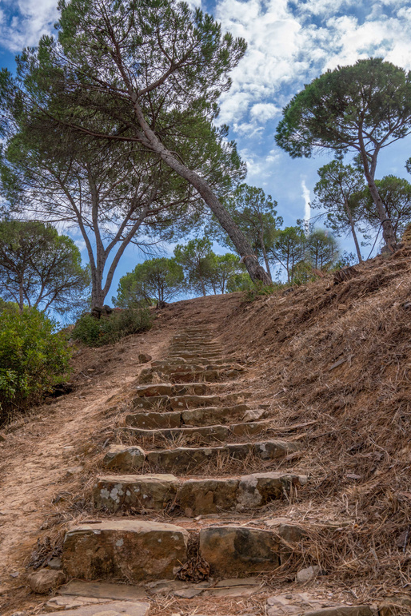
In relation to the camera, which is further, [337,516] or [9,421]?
[9,421]

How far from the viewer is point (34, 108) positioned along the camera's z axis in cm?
1006

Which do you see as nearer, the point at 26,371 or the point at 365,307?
the point at 365,307

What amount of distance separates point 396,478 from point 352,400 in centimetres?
79

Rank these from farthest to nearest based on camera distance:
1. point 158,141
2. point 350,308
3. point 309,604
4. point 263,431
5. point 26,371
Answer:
point 158,141 → point 26,371 → point 350,308 → point 263,431 → point 309,604

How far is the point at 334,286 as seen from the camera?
4.87 m

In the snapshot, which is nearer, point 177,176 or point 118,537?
point 118,537

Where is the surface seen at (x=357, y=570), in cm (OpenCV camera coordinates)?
(60, 104, 165)

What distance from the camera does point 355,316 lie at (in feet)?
11.6

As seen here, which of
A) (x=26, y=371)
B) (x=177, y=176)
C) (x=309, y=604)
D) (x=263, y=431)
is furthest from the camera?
(x=177, y=176)

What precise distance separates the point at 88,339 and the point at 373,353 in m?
8.26

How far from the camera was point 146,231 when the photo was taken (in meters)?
14.1

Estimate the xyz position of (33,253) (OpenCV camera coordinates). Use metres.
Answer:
(-7.80, -2.49, 17.65)

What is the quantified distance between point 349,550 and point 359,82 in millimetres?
16106

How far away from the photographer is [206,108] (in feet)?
37.7

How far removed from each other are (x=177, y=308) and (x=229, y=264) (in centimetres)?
1046

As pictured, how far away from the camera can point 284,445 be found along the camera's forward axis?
2.69m

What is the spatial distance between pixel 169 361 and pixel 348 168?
629 inches

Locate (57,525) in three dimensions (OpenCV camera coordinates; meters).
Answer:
(-0.82, 1.19, 2.23)

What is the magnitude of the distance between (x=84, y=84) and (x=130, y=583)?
10751 mm

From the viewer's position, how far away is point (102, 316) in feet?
37.8

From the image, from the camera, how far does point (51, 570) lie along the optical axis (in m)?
1.92

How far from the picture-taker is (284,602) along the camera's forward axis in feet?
5.21
